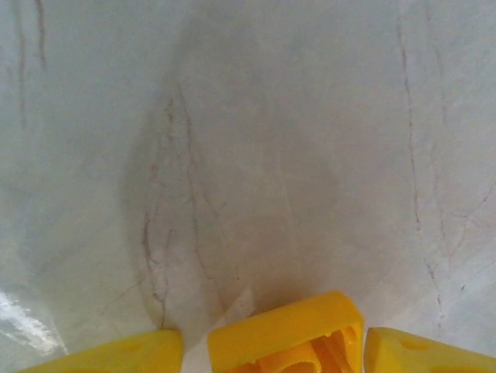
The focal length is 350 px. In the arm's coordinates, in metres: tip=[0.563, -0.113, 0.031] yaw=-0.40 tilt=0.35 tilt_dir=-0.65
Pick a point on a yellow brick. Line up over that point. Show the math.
Yellow brick: pixel (288, 358)
Going straight down, the gripper lands at: (269, 345)
Error right in the image ≈ 0.001 m
Error up in the image ≈ 0.009 m (measured in the arm's xy plane; from this camera angle, the point appears below the landing spot)
Image right, in the arm's axes = (cos(yaw), sin(yaw)) = (cos(-0.40), sin(-0.40)) = (0.921, -0.389)
Image up, in the arm's axes = (-sin(yaw), cos(yaw)) = (0.389, 0.921)
Move = error right * image right + error up * image up = 0.001 * (0.921, -0.389) + 0.009 * (0.389, 0.921) = (0.004, 0.008) m
New position = tip + move = (0.563, -0.113) + (0.004, 0.008) = (0.567, -0.105) m
Length of the move = sqrt(0.004^2 + 0.008^2) = 0.009 m
Already lined up (within 0.02 m)? 0.009 < 0.02, so yes
